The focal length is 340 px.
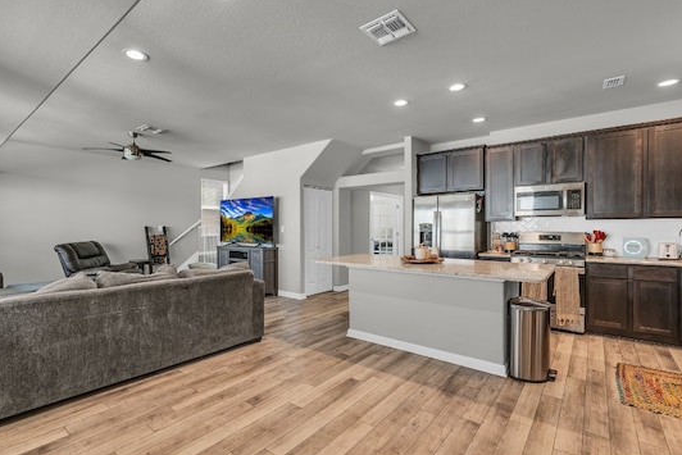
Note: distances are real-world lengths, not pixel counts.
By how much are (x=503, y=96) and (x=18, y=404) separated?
5135mm

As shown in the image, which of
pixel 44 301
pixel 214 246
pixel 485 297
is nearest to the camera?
pixel 44 301

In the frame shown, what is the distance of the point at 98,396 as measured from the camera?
8.18 ft

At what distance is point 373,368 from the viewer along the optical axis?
10.4 feet

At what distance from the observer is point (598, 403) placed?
2.66 m

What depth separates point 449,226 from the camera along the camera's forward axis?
5.20 metres

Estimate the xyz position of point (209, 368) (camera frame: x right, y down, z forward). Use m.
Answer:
(-1.23, 1.31, 3.05)

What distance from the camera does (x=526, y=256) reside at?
4.72 m

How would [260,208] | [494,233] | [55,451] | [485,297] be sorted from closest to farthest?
[55,451]
[485,297]
[494,233]
[260,208]

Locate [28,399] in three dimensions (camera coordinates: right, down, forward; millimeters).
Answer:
(-2171, 1193, 2186)

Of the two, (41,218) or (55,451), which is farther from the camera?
(41,218)

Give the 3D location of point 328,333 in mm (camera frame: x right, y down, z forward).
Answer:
(-166, 1296, 4128)

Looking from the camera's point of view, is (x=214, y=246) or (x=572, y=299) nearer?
(x=572, y=299)

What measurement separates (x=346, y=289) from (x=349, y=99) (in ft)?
13.6

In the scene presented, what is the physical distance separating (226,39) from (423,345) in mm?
3292

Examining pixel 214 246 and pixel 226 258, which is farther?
pixel 214 246

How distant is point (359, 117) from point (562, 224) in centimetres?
315

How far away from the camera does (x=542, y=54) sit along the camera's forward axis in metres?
3.00

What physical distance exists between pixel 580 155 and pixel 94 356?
223 inches

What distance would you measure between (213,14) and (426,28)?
151 centimetres

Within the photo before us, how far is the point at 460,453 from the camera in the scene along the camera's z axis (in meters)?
2.02

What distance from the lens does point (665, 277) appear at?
3883 millimetres

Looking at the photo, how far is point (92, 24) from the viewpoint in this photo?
1345 mm
